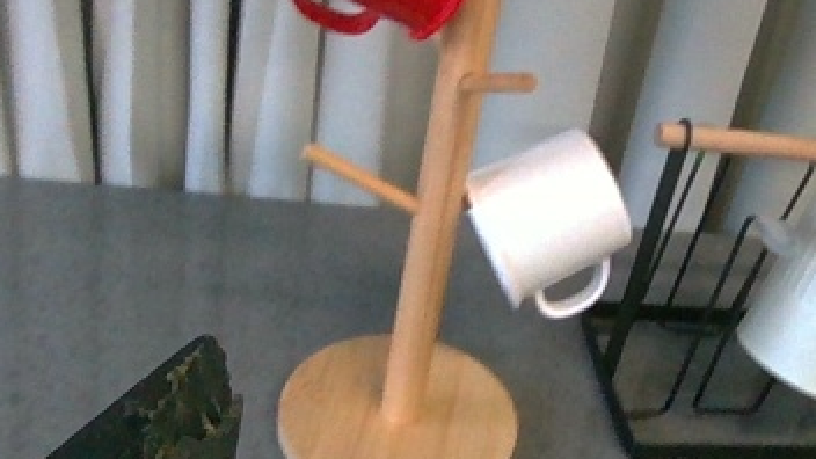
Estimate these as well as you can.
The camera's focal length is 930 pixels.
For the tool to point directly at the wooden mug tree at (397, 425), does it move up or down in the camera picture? down
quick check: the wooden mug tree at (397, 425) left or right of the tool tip left
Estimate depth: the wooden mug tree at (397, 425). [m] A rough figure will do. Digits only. 0.49
